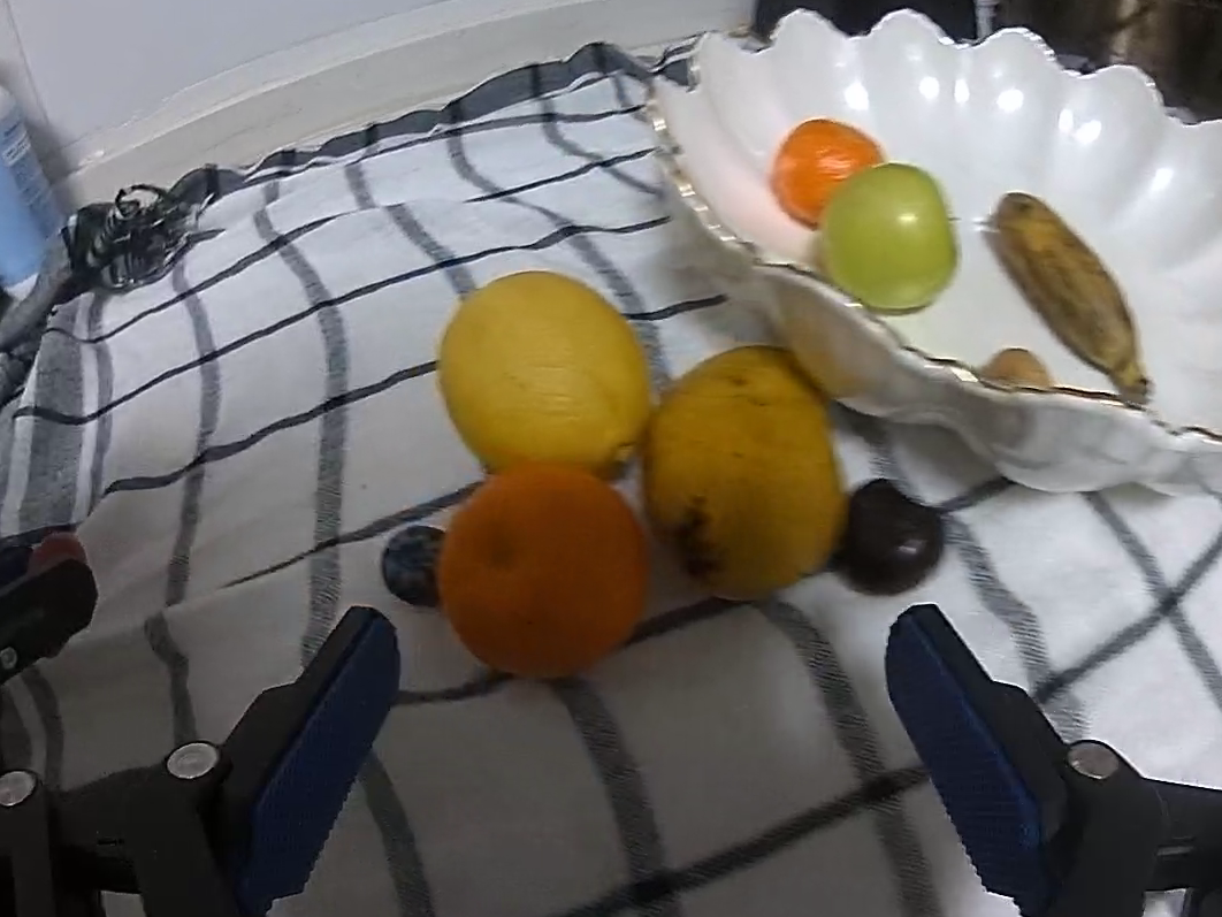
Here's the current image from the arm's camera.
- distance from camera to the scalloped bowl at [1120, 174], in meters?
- 0.273 meters.
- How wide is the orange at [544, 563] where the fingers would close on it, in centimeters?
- Close to 4.5 centimeters.
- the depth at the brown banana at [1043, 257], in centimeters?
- It's 21.9 centimeters away.
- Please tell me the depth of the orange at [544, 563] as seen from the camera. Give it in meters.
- It's 0.141 meters away.
